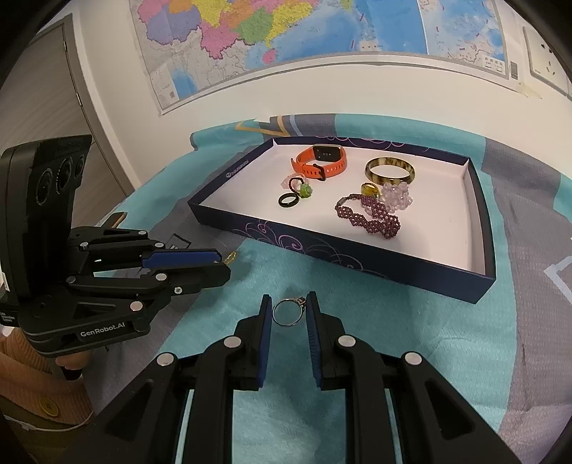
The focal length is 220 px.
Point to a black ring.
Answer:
[288, 200]

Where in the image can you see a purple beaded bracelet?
(368, 217)

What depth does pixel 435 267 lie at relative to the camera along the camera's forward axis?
0.112m

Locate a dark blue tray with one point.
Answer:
[475, 285]

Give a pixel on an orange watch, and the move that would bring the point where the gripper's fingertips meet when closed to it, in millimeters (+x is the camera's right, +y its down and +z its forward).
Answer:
[322, 156], offset (47, -162, 154)

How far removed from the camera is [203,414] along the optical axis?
4.4 cm

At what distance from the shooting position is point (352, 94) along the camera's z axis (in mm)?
287

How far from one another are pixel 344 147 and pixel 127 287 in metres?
0.295

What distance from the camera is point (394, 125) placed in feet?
0.898

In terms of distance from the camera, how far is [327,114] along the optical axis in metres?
0.330

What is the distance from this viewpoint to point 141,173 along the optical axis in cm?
106.1

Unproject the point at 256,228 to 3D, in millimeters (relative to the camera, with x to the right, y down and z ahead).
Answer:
(-27, -17, 190)

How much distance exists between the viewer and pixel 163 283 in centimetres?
11.1

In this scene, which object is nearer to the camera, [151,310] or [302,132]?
[151,310]

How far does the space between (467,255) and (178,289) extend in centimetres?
21.9

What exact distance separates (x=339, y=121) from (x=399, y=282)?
11.63 inches

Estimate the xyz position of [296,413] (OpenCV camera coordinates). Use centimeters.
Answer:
(0.5, 9.6, 10.0)

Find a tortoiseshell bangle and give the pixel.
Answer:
[389,170]

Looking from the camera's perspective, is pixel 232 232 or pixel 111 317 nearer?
pixel 111 317

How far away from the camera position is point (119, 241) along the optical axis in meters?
0.137

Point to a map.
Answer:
(286, 39)

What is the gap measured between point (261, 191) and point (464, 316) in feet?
0.824

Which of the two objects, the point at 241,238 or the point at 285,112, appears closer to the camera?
the point at 241,238
